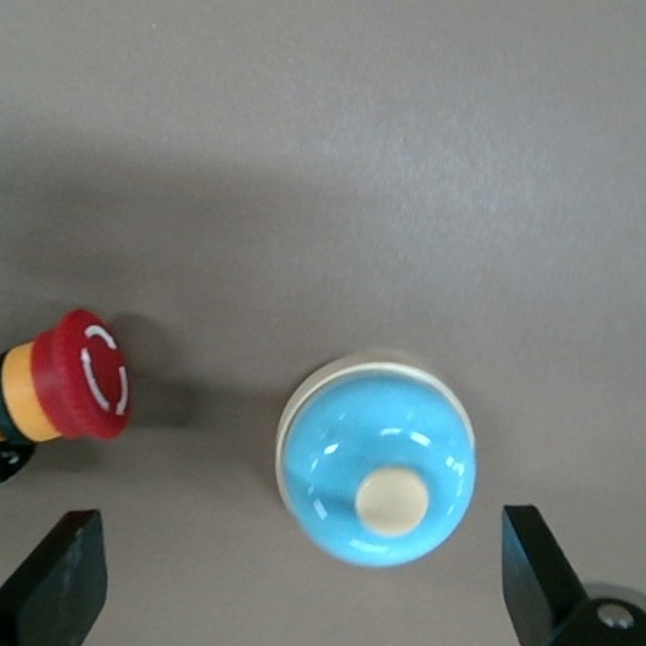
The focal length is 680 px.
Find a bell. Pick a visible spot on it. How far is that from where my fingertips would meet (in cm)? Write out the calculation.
Where the fingertips would meet: pixel (302, 520), depth ≈ 16.4 cm
Bell: pixel (373, 459), depth ≈ 18.9 cm
Ahead = object depth - fingertip depth = 18.9 - 16.4 = 2.5 cm
Right of the fingertips ≈ 1.8 cm
Down from the fingertips ≈ -0.8 cm
Straight-line distance = √(ahead² + right² + down²) = √(2.5² + 1.8² + (-0.8)²) = 3.2 cm
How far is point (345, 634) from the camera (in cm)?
23.1
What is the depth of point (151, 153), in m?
0.206
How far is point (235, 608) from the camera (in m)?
0.226
